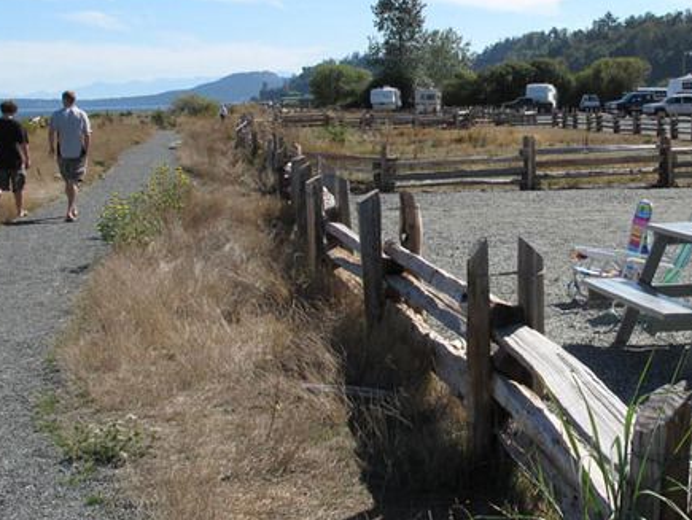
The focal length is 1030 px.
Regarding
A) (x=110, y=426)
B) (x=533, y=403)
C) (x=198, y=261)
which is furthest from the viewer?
(x=198, y=261)

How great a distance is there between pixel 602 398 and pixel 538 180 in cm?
1728

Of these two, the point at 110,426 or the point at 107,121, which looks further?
the point at 107,121

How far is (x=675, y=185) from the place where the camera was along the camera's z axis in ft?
66.4

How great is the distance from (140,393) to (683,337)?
12.6 ft

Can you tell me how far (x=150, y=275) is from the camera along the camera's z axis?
8.22 metres

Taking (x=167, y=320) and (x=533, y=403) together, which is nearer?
(x=533, y=403)

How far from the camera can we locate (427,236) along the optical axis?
13.3 m

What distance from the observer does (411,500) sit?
4.32m

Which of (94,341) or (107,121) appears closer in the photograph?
(94,341)

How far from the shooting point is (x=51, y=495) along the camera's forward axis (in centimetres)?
442

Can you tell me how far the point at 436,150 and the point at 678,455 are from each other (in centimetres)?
2888

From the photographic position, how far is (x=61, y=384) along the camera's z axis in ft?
20.1

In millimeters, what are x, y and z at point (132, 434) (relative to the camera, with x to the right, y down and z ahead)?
(-1020, 836, 5001)

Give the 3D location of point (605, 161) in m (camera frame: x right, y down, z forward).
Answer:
(5.31, -2.02, 20.83)

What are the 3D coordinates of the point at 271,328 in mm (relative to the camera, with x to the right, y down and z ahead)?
(-485, 443, 6737)

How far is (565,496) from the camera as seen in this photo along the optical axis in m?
3.47

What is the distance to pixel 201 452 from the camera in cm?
479

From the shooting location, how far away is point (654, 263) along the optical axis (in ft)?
23.4

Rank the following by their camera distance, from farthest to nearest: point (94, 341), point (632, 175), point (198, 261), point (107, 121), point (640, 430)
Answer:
1. point (107, 121)
2. point (632, 175)
3. point (198, 261)
4. point (94, 341)
5. point (640, 430)

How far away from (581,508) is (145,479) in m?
2.08

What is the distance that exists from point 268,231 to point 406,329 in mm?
5669

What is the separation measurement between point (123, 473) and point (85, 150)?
31.5 ft
